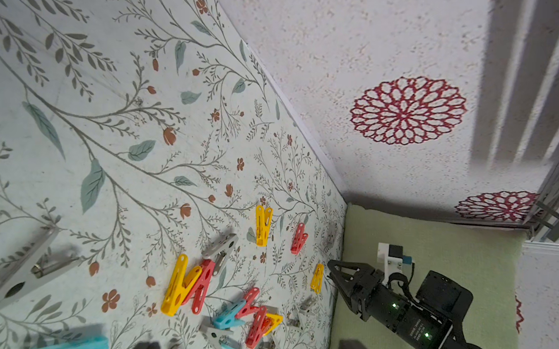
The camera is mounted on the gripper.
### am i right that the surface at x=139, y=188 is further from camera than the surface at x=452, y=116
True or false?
false

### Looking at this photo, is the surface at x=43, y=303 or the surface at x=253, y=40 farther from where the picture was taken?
surface at x=253, y=40

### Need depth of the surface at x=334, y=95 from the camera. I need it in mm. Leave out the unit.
469

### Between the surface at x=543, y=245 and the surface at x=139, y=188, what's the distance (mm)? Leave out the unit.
945

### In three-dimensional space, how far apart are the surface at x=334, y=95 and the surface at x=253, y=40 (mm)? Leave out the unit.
157

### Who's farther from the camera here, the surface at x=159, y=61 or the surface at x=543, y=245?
surface at x=543, y=245

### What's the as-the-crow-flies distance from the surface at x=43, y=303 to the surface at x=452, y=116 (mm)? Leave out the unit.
552

